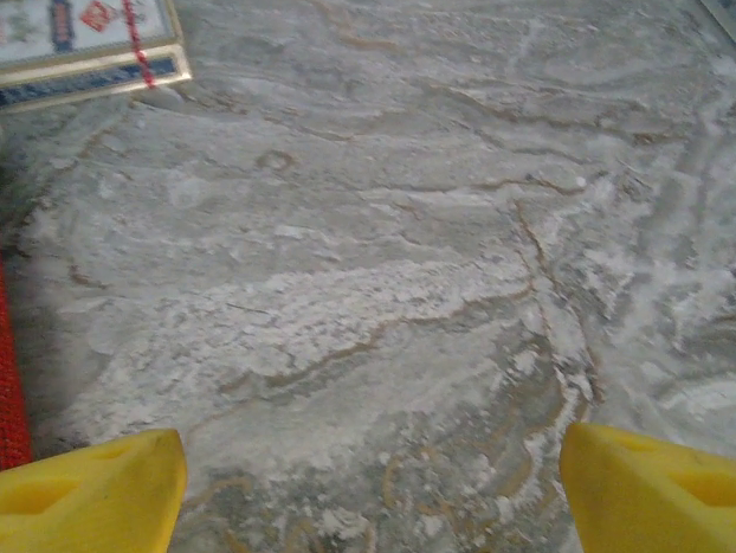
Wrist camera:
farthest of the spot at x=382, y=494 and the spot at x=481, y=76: The spot at x=481, y=76
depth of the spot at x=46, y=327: 0.144 m
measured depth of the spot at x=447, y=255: 0.164 m
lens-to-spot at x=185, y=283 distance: 0.154 m
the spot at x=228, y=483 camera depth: 0.122 m
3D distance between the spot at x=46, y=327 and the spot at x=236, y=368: 0.062 m
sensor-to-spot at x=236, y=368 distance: 0.139 m
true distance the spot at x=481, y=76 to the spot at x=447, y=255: 0.108 m
